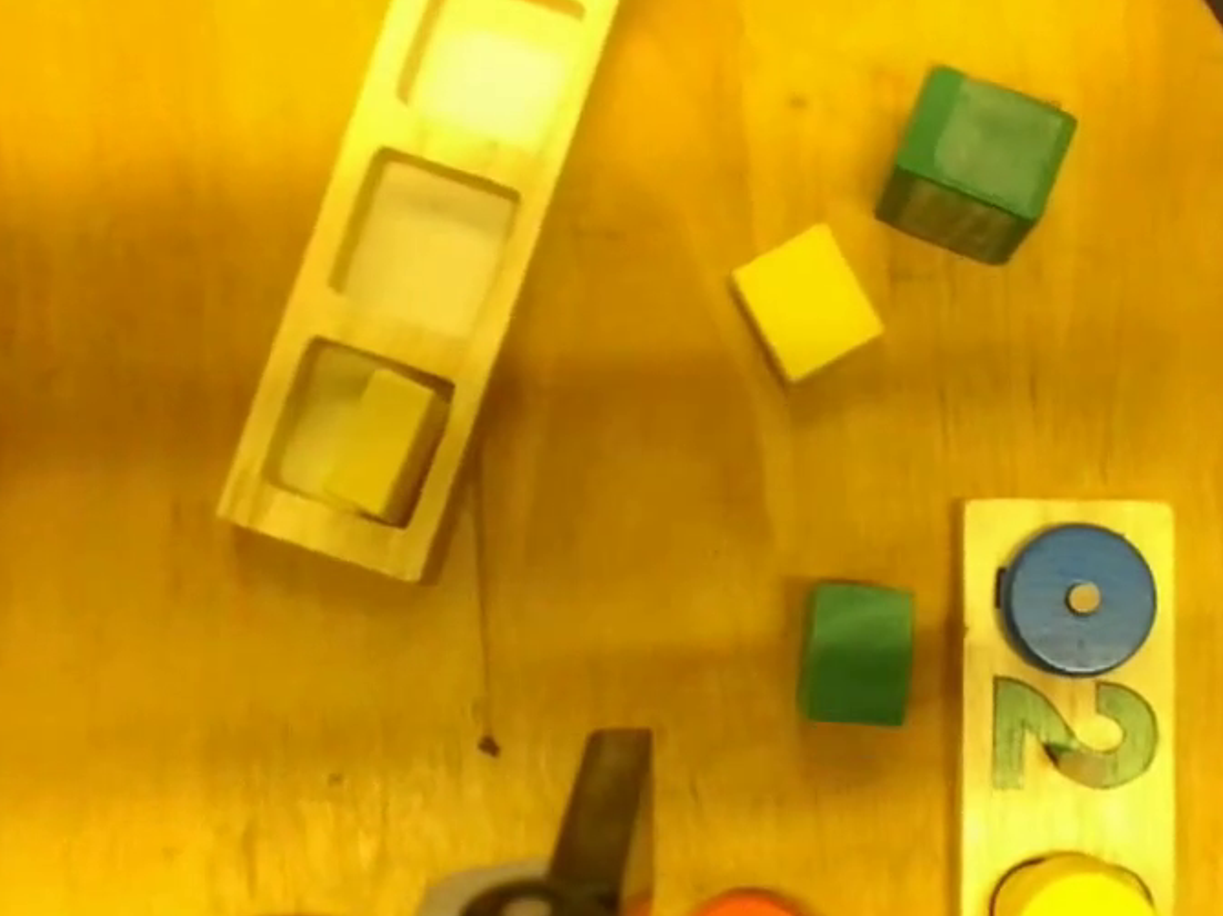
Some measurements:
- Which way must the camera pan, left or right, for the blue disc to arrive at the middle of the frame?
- Right
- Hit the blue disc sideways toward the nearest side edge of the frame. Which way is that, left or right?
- Right
